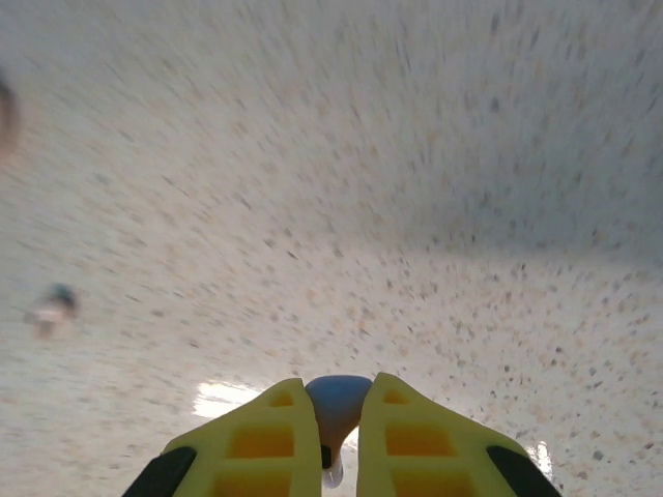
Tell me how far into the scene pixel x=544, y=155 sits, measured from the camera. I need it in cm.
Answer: 15.6
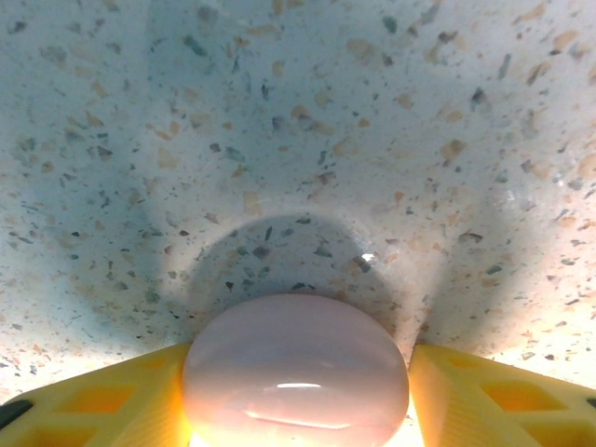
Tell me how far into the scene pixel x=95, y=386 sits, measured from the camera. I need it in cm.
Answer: 7.1
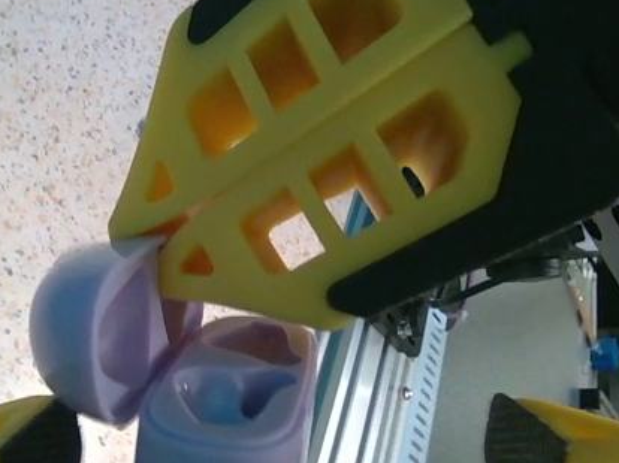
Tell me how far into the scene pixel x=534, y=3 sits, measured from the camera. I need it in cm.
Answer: 6.4
